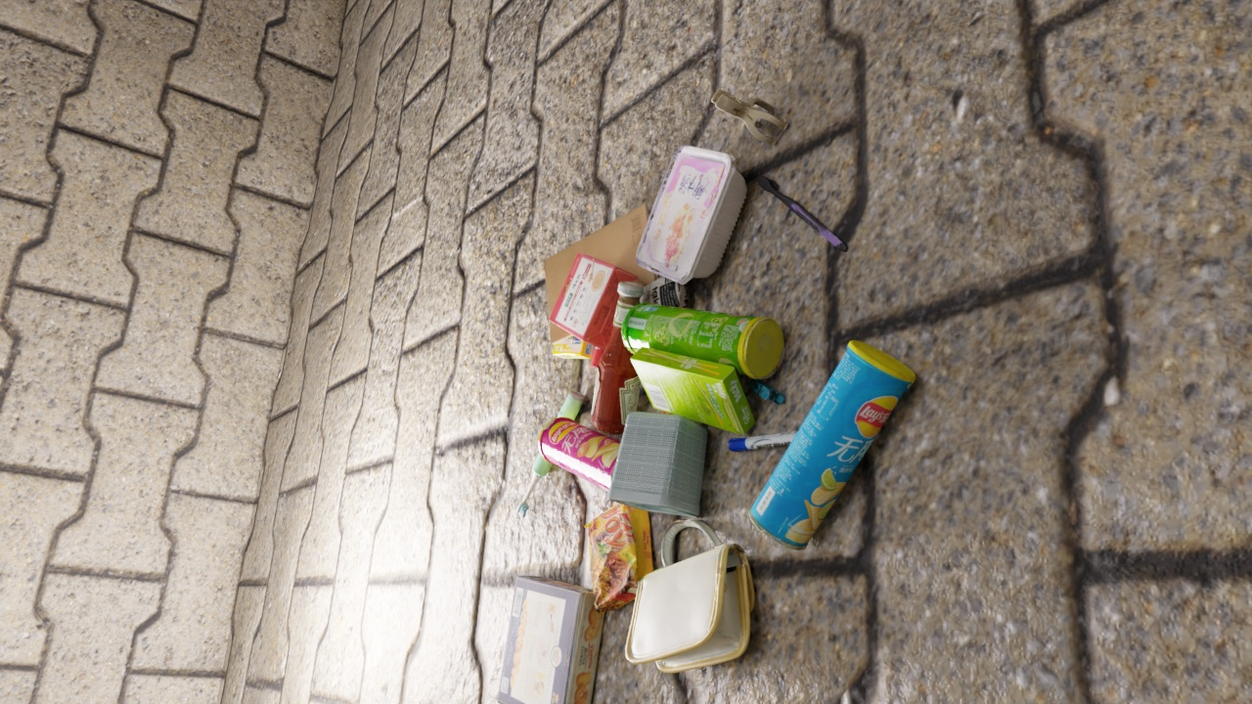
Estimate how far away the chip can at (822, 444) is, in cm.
90.0
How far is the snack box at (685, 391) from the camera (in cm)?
107.3
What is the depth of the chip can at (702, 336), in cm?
108.9
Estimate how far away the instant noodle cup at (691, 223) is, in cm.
118.0
